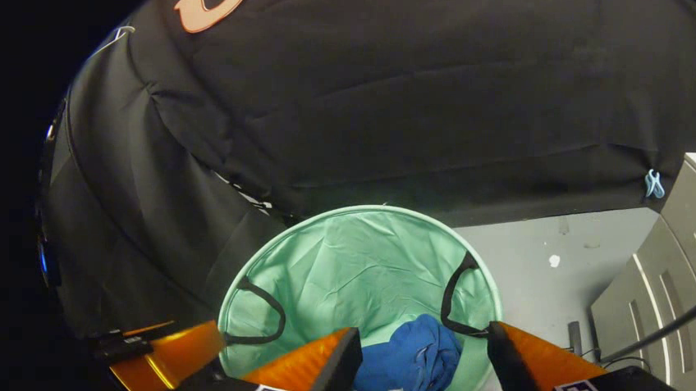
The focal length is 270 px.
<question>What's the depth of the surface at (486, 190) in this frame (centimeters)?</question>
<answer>82.3</answer>
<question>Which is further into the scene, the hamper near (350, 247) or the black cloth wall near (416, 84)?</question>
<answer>black cloth wall</answer>
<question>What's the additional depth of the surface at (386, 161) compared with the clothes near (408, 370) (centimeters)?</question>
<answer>42.3</answer>
